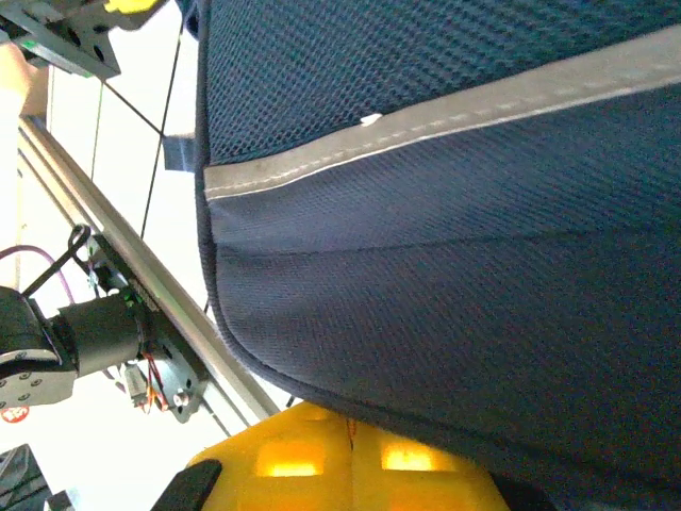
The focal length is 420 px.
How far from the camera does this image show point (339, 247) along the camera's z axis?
0.364 ft

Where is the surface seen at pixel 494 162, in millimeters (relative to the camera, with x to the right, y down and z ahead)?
(31, -20, 85)

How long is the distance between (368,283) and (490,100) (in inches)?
1.90

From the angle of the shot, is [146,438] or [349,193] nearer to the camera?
[349,193]

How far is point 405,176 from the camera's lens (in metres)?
0.094

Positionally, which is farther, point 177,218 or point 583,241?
point 177,218

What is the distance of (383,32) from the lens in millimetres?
89

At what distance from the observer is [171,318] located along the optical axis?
1.168 feet

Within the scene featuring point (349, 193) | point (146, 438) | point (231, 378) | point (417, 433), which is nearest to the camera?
point (417, 433)

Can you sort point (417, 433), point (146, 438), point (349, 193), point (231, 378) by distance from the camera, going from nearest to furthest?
point (417, 433), point (349, 193), point (231, 378), point (146, 438)

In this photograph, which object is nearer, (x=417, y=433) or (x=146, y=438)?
(x=417, y=433)

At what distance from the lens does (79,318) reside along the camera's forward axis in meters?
0.336

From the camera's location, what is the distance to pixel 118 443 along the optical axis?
491 mm

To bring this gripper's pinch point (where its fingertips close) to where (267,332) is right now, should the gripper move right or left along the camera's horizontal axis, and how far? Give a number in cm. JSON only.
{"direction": "left", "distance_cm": 2.1}

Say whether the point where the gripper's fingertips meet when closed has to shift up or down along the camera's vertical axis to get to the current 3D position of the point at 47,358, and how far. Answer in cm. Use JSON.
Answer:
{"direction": "down", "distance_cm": 3.5}

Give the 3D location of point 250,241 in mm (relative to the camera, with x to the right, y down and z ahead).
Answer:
(-27, -6, 125)

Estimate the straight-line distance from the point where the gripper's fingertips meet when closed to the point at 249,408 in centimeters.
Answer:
24.2

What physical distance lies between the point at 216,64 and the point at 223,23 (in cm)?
1.0

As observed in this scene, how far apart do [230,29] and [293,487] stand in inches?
4.20

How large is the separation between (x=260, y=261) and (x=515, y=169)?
7.4cm

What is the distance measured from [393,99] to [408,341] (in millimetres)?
53

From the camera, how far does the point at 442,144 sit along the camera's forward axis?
88 mm

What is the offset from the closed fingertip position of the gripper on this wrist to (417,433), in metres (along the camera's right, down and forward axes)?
(0.011, -0.005, -0.023)

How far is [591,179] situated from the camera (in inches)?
3.16

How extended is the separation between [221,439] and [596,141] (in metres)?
0.347

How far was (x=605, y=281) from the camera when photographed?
3.19 inches

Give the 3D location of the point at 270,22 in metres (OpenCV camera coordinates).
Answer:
(-0.017, -0.057, 0.101)
